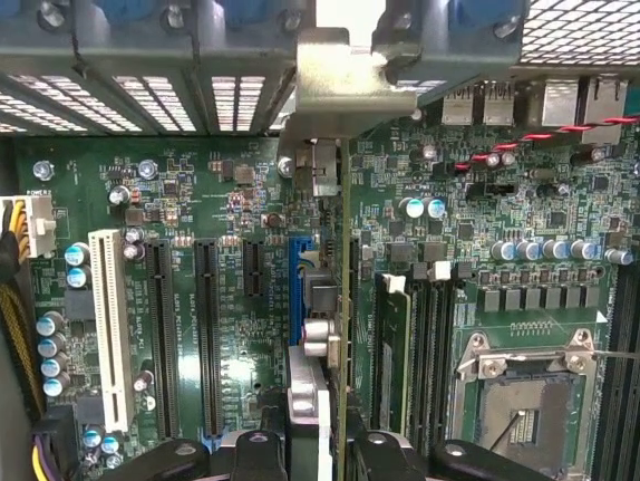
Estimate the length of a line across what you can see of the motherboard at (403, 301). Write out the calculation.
Physical size: about 27.3 cm
Opposite edges: (35, 294), (612, 306)
Size in the image = sqrt((612 - 35)^2 + (306 - 294)^2) = 577 px
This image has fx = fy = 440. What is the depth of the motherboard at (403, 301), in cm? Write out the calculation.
Depth = focal length * physical size / size in the image = 440 * 27.3 / 577 = 20.8 cm
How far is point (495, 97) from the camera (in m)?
0.177
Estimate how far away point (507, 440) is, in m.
0.222
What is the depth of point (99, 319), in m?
0.178
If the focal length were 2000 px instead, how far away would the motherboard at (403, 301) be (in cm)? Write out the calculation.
Depth = focal length * physical size / size in the image = 2000 * 27.3 / 577 = 94.6 cm
